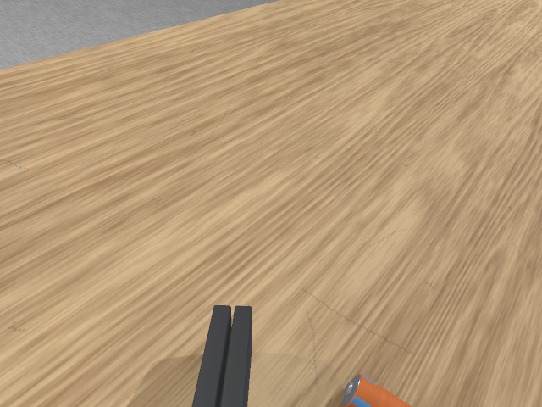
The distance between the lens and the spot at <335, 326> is 12.9 centimeters.
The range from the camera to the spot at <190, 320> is 11.8 centimeters.
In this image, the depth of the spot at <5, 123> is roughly 14.7 centimeters.
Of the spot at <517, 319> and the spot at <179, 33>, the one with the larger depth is the spot at <179, 33>.
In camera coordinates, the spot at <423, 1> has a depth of 36.9 centimeters.
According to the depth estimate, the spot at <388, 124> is 21.6 centimeters from the camera.
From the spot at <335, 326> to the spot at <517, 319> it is 7.7 centimeters.
